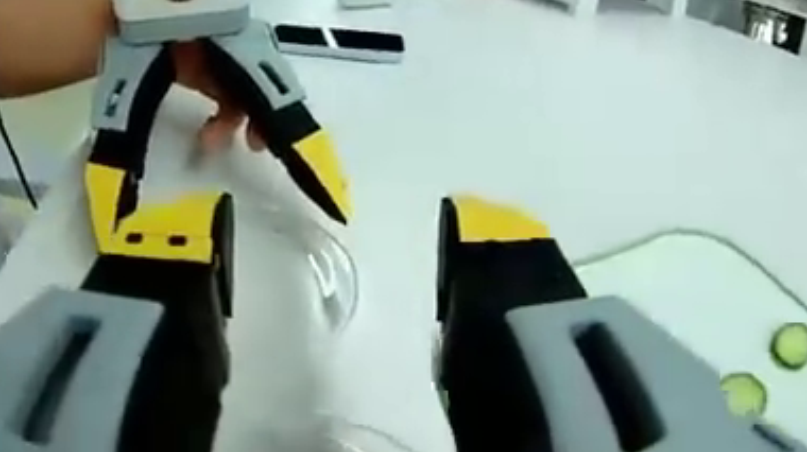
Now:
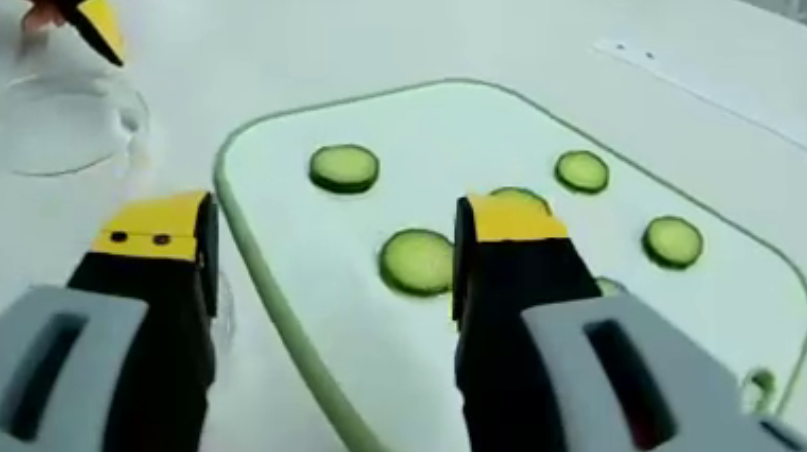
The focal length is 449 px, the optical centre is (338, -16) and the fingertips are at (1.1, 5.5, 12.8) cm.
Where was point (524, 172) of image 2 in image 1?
[743, 349]
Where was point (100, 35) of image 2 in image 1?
[319, 181]
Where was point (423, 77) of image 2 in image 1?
[648, 226]
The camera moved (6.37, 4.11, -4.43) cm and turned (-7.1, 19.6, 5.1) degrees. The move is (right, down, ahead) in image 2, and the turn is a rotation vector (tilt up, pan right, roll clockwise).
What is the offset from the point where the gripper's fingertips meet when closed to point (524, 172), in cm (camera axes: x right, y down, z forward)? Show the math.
Same point in image 1: (743, 349)
Lens distortion: too large to triangulate
Depth ≈ 20.3 cm
Right of the camera ≈ 9.6 cm
Down from the camera ≈ 9.8 cm
Offset = (right, down, depth) − fingertips = (9.6, 9.8, 20.3) − (1.1, 5.5, 12.8) = (8.5, 4.3, 7.5) cm
Would closing now pinch that exact spot? no
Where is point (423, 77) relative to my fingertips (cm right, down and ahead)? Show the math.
Same point in image 1: (648, 226)
Lens distortion: too large to triangulate
Depth ≈ 31.3 cm
Right of the camera ≈ 6.1 cm
Down from the camera ≈ 6.7 cm
Offset = (right, down, depth) − fingertips = (6.1, 6.7, 31.3) − (1.1, 5.5, 12.8) = (5.0, 1.2, 18.5) cm
Would closing now pinch that exact spot? no
